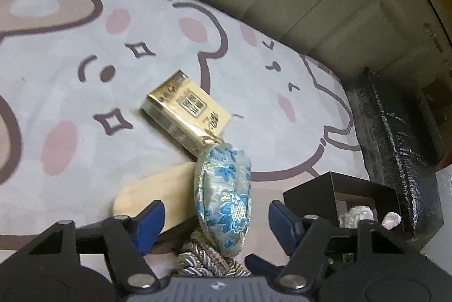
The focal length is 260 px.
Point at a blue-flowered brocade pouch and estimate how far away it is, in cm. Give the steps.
Pixel: (222, 171)
Endpoints: (221, 254), (223, 144)
Span in the image = √((223 − 221)² + (254 − 144)²) = 110 px
True span ≈ 8.3 cm
Depth = focal length × true span ÷ span in the image = 260 × 8.3 ÷ 110 = 19.6 cm
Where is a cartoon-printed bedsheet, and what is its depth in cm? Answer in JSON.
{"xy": [54, 56], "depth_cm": 21.4}
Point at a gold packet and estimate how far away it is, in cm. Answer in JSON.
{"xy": [178, 104], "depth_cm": 23.6}
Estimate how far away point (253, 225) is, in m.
0.25
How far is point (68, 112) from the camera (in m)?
0.20
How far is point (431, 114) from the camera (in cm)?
45.2
